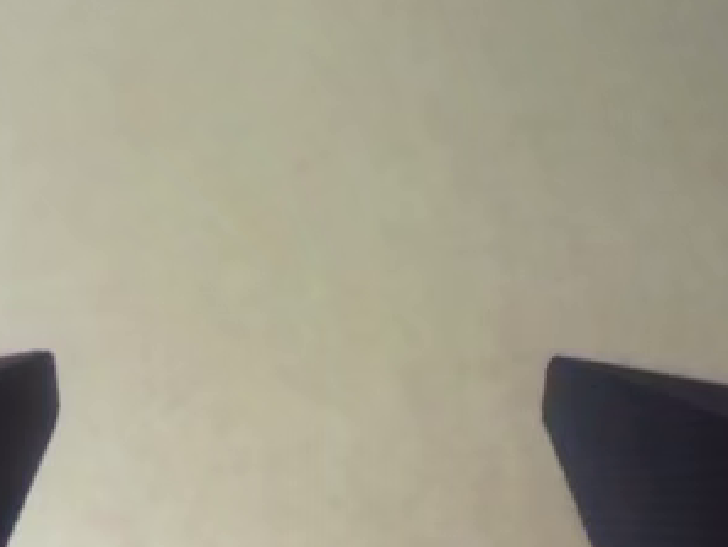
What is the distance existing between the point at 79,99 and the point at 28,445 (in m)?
0.26

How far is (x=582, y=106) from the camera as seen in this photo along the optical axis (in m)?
0.38

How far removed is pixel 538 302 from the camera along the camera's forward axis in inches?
13.32

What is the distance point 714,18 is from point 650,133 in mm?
96

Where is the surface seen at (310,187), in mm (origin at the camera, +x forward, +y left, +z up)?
(337, 22, 34)

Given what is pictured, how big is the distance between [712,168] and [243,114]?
0.722 ft

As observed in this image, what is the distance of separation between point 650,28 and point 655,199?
0.10 metres

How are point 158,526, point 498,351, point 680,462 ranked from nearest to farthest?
point 680,462 → point 158,526 → point 498,351

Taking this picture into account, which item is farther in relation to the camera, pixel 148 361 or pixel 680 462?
pixel 148 361

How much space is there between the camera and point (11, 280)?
30.2cm

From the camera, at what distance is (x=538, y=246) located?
1.140ft

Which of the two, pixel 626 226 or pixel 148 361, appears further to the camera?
pixel 626 226

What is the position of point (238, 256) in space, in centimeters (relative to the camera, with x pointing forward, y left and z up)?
(32.3, 4.8, 0.6)

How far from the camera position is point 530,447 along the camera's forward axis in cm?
31.8

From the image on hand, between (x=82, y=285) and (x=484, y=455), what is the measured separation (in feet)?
0.54

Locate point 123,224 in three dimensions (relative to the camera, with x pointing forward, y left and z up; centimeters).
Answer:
(31.8, 9.3, 1.8)

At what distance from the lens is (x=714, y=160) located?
1.247ft

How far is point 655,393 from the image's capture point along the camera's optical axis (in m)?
0.09

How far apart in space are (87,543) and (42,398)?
7.74 inches

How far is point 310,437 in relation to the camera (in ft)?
1.00

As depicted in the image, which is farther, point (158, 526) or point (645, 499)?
point (158, 526)

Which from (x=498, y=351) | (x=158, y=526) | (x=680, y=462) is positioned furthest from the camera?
(x=498, y=351)

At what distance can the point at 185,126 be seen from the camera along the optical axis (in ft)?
1.10
